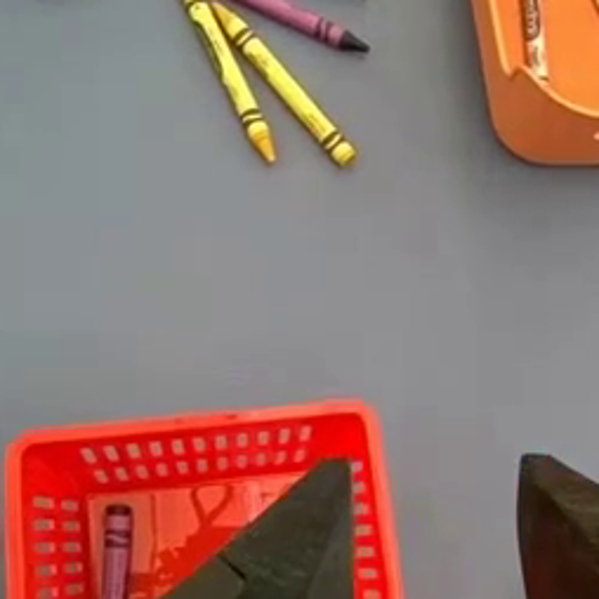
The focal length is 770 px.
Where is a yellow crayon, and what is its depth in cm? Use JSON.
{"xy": [324, 130], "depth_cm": 32.1}
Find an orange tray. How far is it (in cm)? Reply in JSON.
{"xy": [576, 119], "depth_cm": 29.1}
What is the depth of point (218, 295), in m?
0.305
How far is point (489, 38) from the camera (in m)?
0.325
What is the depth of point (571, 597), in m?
0.086
